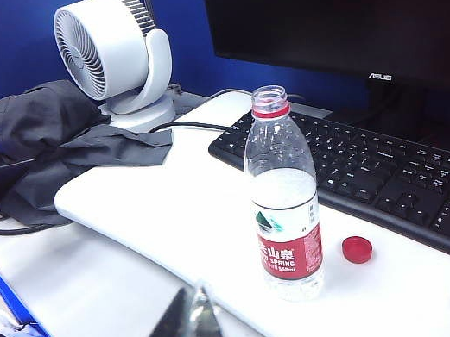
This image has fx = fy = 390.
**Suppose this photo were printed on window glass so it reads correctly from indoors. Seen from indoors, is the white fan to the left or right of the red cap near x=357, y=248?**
left

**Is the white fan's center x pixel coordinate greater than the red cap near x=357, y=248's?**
no

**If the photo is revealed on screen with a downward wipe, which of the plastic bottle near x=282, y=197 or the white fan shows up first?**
the white fan

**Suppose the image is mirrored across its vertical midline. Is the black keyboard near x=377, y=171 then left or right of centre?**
left

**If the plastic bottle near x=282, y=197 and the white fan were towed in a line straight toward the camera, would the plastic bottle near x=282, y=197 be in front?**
yes

